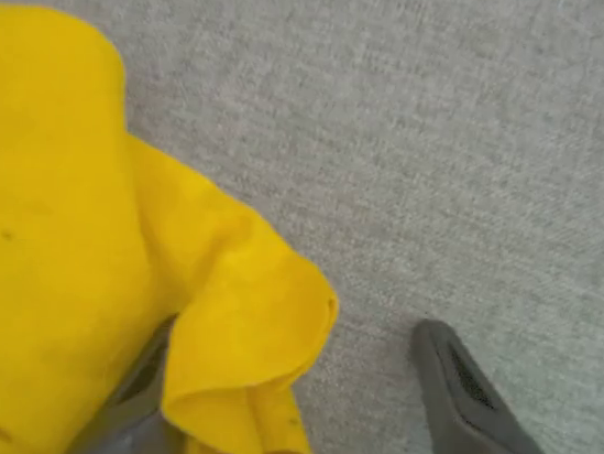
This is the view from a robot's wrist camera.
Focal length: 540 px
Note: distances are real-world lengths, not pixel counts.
> Next, the distance between pixel column 523, row 115 and pixel column 348, row 376.
6.2 cm
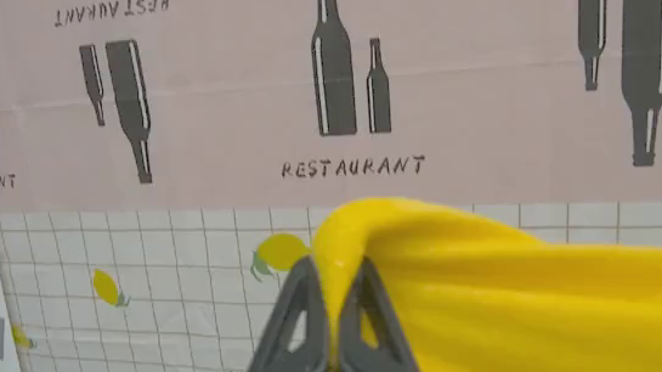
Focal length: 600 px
> Next, the distance between pixel column 475, row 186 and pixel column 125, row 86.
46.1 cm
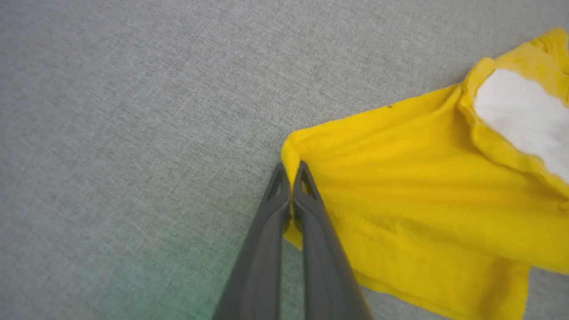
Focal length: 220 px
> Next, the distance between the garment seen at column 422, row 186 and pixel column 355, row 24.
9.8 cm
